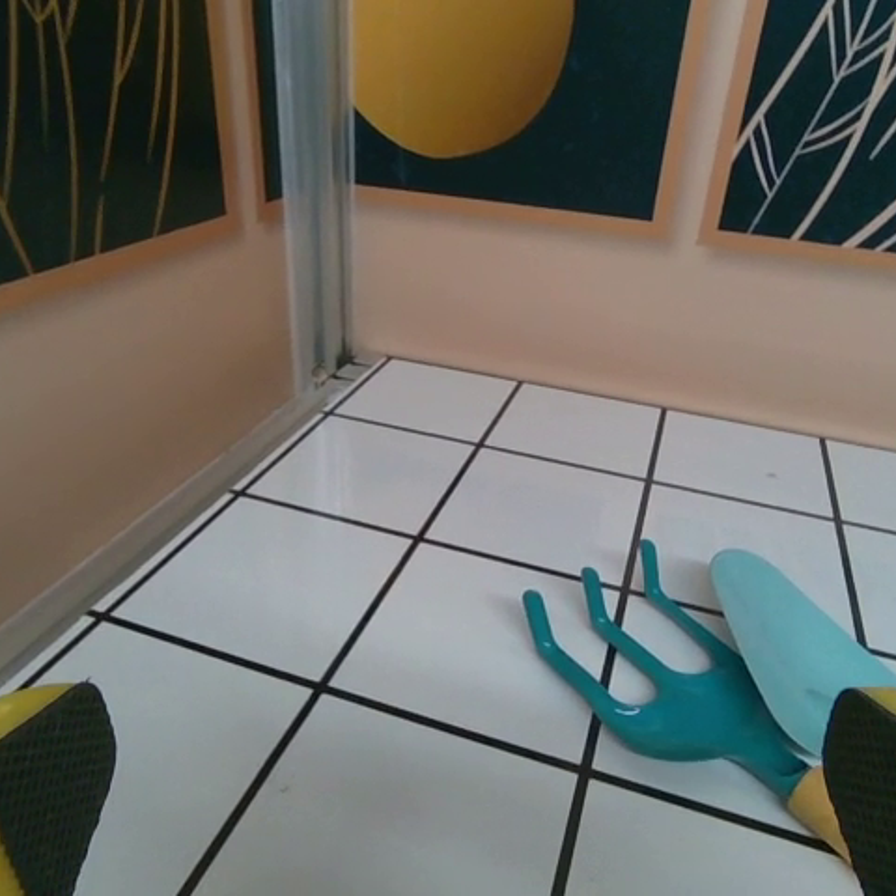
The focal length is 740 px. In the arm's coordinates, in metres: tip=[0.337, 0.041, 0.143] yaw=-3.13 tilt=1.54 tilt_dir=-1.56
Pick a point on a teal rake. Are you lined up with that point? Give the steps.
Teal rake: at (700, 714)
Going straight down, the gripper lands: below the picture
Error right in the picture ≈ 0.091 m
Error up in the picture ≈ 0.120 m
Picture right, in the arm's axes = (cos(yaw), sin(yaw)) = (cos(-3.13), sin(-3.13)) = (-1.000, -0.012)
Picture up, in the arm's axes = (-sin(yaw), cos(yaw)) = (0.012, -1.000)
Move = error right × picture right + error up × picture up = 0.091 × (-1.000, -0.012) + 0.120 × (0.012, -1.000) = (-0.090, -0.121) m
Target = tip + move = (0.337, 0.041) + (-0.090, -0.121) = (0.247, -0.080) m
Length of the move = √((-0.090)² + (-0.121)²) = 0.151 m
Lined up (within 0.02 m)? 0.151 ≥ 0.02, so no
